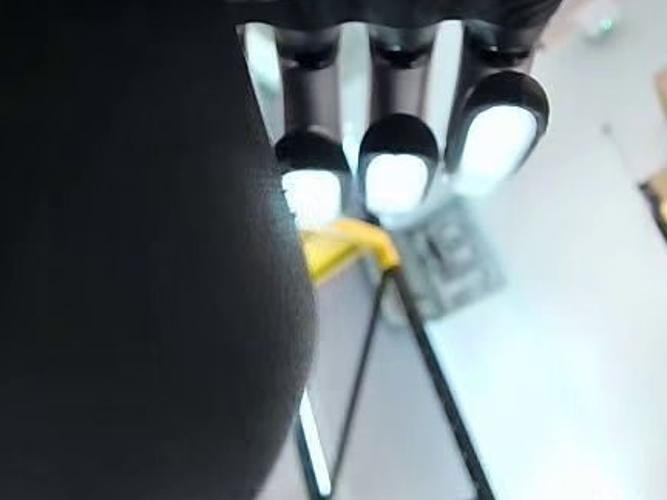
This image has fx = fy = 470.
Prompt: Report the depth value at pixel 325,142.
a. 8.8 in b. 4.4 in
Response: b. 4.4 in

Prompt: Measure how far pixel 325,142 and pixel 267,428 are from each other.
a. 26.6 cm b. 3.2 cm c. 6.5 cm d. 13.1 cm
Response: c. 6.5 cm

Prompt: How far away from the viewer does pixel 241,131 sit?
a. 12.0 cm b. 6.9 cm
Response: b. 6.9 cm

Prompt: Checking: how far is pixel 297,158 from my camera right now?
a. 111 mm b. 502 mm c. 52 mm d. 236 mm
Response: a. 111 mm

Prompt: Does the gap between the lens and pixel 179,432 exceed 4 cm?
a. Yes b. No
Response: a. Yes

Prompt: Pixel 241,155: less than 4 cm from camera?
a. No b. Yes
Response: a. No

